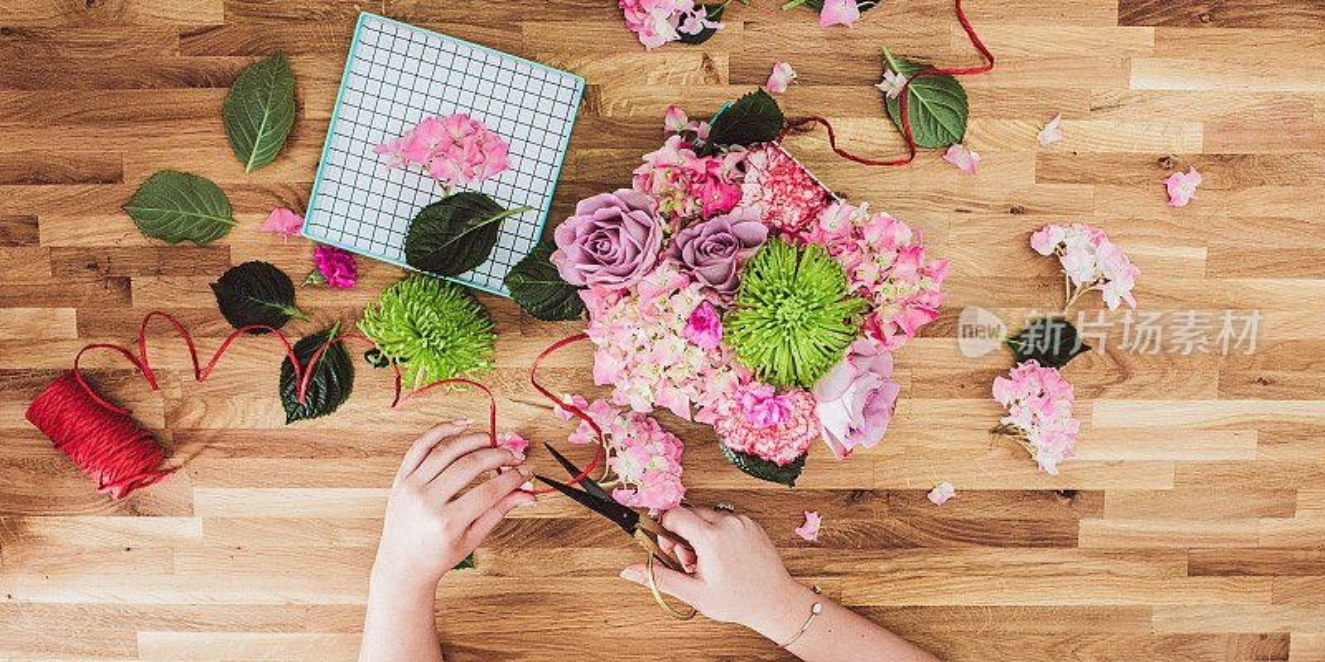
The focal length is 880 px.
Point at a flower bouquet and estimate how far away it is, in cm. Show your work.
Position in the image: (739, 292)
Endpoints: (570, 215), (891, 364)
Apparent span = √((891 - 570)² + (364 - 215)²) = 354 px
Actual span ≈ 23.8 cm
Depth = focal length · actual span / apparent span = 880 · 23.8 / 354 = 59.2 cm
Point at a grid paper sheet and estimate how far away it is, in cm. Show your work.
Position in the image: (419, 93)
Endpoints: (317, 176), (578, 100)
Apparent span = √((578 - 317)² + (176 - 100)²) = 272 px
Actual span ≈ 22.0 cm
Depth = focal length · actual span / apparent span = 880 · 22.0 / 272 = 71.2 cm
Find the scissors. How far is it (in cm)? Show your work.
Position in the image: (626, 523)
Endpoints: (544, 444), (694, 611)
Apparent span = √((694 - 544)² + (611 - 444)²) = 224 px
Actual span ≈ 17.9 cm
Depth = focal length · actual span / apparent span = 880 · 17.9 / 224 = 70.3 cm
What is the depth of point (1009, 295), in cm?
75.7
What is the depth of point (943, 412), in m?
0.77
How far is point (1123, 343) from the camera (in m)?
0.77
